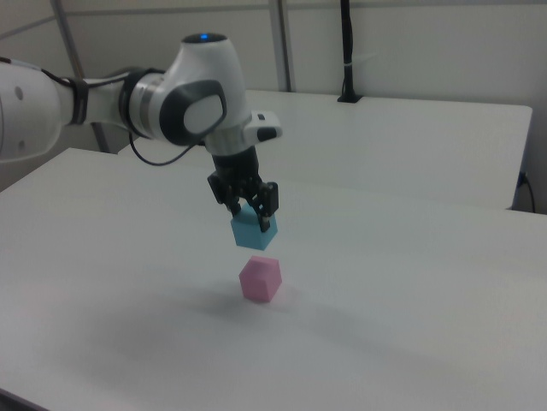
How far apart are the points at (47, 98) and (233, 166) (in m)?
0.34
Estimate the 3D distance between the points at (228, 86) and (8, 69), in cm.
30.7
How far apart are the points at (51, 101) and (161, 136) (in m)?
0.18
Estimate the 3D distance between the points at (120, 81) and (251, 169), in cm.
24.7
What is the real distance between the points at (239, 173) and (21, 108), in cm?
37.9
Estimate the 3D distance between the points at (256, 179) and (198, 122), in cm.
18.6
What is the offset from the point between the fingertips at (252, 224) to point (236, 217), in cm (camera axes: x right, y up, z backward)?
-3.1, 1.3, -0.3
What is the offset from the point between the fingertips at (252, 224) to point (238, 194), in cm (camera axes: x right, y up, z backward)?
-2.4, 5.5, 4.8
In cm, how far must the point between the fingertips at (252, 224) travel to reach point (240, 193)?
8.0
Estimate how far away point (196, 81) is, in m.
0.73
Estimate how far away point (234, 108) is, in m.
0.80
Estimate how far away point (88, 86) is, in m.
0.73
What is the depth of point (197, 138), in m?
0.76
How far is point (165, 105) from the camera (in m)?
0.71
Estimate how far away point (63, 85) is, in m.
0.69
